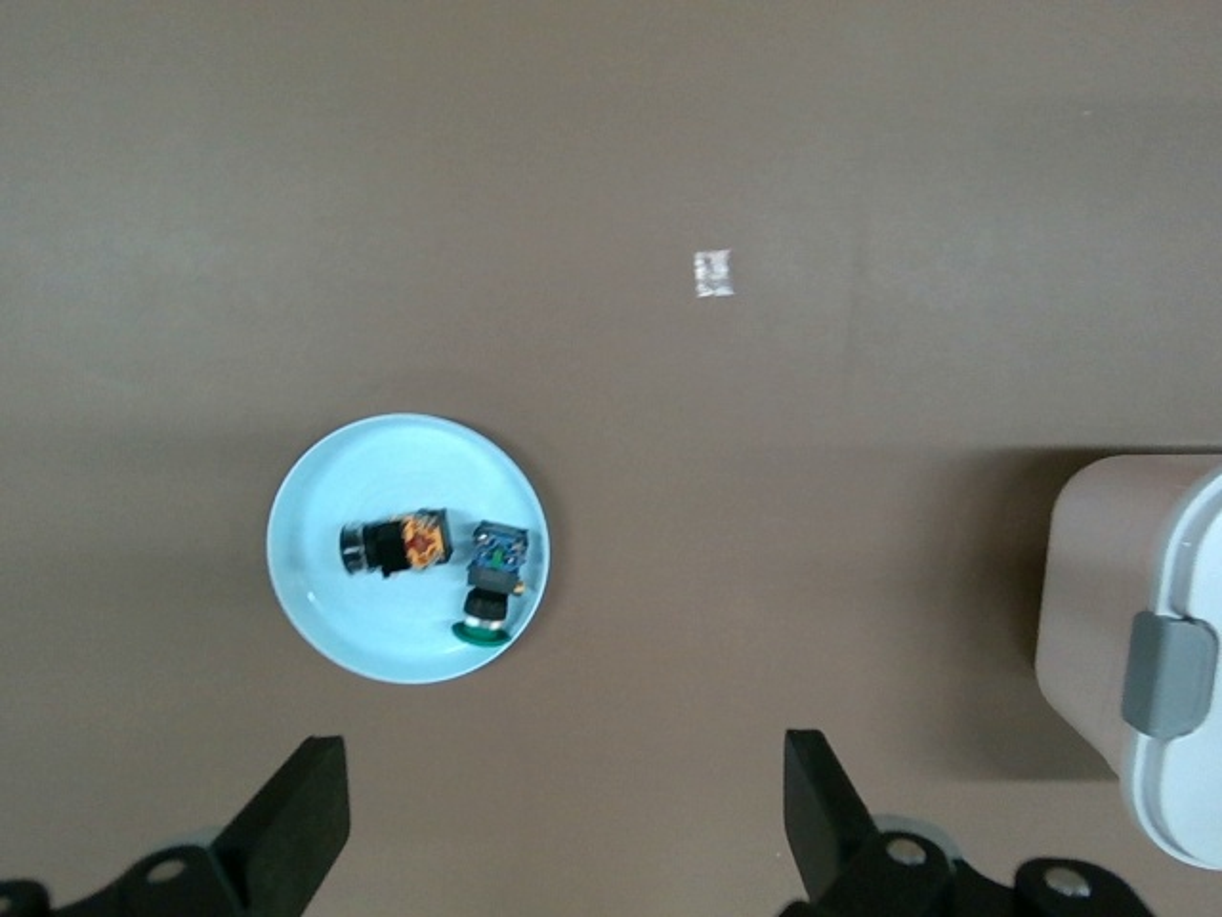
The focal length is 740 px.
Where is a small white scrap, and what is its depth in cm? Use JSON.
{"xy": [711, 274], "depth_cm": 48.8}
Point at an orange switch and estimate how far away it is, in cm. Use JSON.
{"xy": [403, 545], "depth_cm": 48.0}
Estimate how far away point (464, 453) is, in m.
0.499
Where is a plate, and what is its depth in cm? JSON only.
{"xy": [384, 476], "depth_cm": 50.1}
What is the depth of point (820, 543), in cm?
52.2
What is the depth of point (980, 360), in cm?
50.5
